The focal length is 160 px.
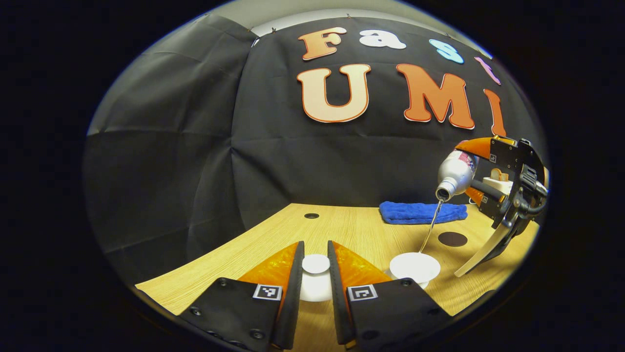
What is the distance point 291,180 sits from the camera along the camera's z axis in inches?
27.53

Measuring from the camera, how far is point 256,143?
0.662 meters

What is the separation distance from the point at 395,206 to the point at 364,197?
143 millimetres

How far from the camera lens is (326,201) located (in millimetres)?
694

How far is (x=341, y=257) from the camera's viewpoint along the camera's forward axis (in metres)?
0.110

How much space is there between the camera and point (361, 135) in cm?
58.1

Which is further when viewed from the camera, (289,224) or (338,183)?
(338,183)

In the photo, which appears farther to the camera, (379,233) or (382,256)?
(379,233)

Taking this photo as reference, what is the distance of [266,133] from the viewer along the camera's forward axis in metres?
0.652

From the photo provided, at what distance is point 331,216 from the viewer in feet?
1.873

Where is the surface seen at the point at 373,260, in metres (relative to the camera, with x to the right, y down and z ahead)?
(0.130, 0.196, 0.274)

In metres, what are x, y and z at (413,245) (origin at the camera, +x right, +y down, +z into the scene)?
(0.261, 0.192, 0.311)

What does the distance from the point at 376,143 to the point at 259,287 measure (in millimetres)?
625

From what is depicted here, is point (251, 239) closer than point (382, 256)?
No

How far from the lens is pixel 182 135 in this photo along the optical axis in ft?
1.306

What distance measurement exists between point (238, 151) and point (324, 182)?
0.439 metres

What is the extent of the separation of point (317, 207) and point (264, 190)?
0.859 feet
